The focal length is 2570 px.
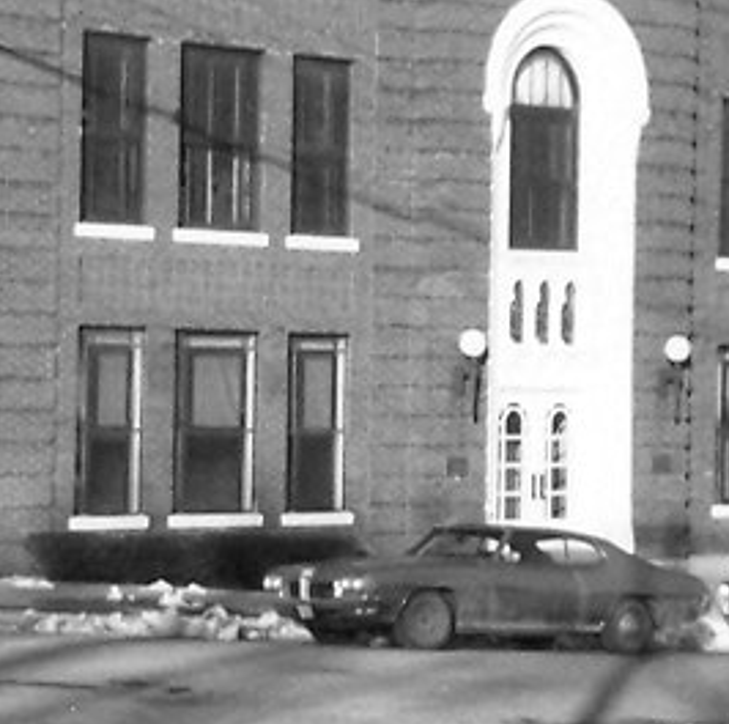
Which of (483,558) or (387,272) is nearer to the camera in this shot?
(483,558)

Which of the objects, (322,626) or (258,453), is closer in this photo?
(322,626)

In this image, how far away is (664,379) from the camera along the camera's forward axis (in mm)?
27611

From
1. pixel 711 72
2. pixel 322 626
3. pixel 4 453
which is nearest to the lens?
pixel 322 626

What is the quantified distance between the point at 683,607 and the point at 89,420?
624cm

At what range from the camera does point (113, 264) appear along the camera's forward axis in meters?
24.6

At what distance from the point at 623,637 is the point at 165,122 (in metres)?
7.28

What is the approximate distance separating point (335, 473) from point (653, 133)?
17.0 feet

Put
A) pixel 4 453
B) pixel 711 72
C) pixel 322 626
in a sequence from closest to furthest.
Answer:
pixel 322 626, pixel 4 453, pixel 711 72

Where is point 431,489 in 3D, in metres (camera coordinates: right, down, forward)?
(0.67, 1.28, 25.79)

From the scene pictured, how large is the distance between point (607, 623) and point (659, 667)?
138cm

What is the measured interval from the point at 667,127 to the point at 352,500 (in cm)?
543

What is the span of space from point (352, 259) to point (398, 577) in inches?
271

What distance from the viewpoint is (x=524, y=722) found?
1523 cm

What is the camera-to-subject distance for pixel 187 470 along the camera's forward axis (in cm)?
2476

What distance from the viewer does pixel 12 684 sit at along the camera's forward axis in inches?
633

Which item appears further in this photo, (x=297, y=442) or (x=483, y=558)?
(x=297, y=442)

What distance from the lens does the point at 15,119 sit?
2350cm

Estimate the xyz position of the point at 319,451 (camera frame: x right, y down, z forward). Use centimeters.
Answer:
(-45, 88, 2559)

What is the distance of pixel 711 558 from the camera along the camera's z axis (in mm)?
27549

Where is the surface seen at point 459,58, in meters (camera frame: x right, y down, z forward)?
(0.96, -3.07, 26.05)

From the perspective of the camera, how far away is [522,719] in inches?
604

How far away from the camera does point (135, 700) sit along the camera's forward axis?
50.5ft
